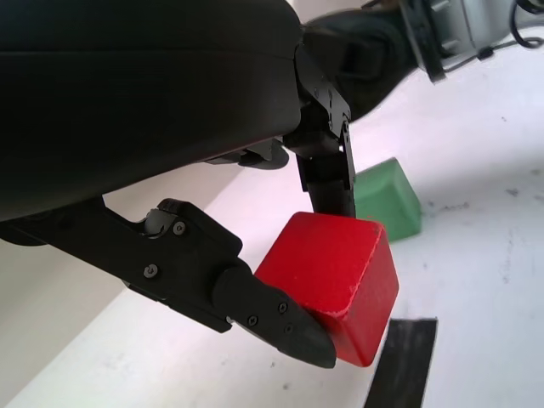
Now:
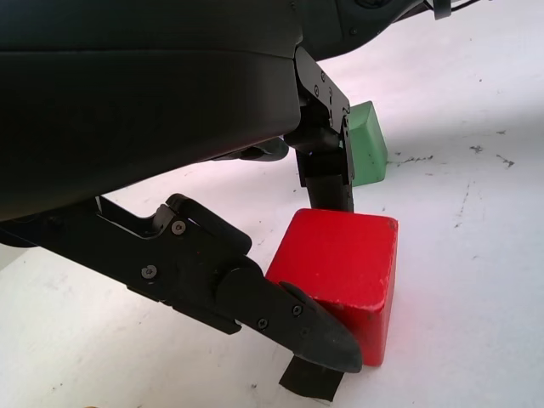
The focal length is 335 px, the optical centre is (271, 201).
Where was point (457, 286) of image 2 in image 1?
[516, 346]
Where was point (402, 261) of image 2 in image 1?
[451, 320]
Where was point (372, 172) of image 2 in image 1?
[406, 227]
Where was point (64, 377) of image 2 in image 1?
out of view
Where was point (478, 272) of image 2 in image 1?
[538, 329]
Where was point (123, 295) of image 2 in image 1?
[176, 372]
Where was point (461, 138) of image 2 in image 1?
[495, 181]
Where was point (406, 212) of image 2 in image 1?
[448, 266]
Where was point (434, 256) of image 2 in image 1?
[485, 313]
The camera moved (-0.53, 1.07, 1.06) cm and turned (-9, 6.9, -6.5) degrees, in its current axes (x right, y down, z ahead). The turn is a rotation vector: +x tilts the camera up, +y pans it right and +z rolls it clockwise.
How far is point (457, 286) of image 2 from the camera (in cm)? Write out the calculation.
Match in image 1: (516, 346)
Lens distortion: small
With the camera's turn undone = (516, 346) rotated by (9, -6.9, 6.5) degrees = (435, 300)
Parallax in x = 435 - 457 = -22 px
Pixels from centre = 435 - 271 = 164 px
Depth = (focal length × move right - pixels from centre × move ahead) / parallax = (335 × (-0.53) - 164 × 1.06) / (-22) = (-177.55 - 173.84) / (-22) = -351.39 / (-22) = 16.0 cm
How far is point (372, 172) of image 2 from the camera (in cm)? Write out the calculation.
Match in image 1: (406, 227)
Lens distortion: small
With the camera's turn undone = (406, 227) rotated by (9, -6.9, 6.5) degrees = (360, 187)
Parallax in y = 187 - 172 = 15 px
Pixels from centre = 187 - 201 = -14 px
Depth = (focal length × move down - pixels from centre × move ahead) / parallax = (335 × 1.07 - (-14) × 1.06) / 15 = (358.45 - (-14.84)) / 15 = 373.29 / 15 = 24.9 cm
